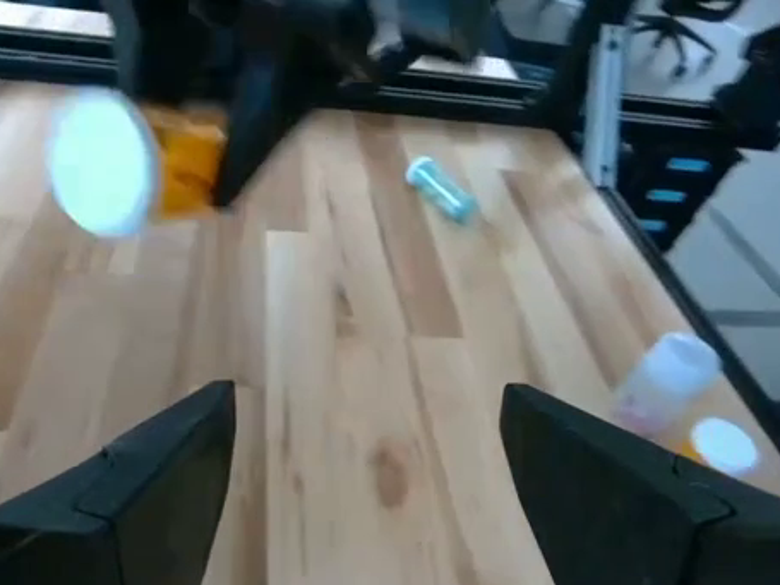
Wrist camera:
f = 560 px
(1) To put the bottle @ (678, 369) at the image centre by sliding the object itself, should it move left or right?
Solution: left
(2) Suppose the right side of the image were blacked out. Would the bottle @ (678, 369) be hidden?
Solution: yes
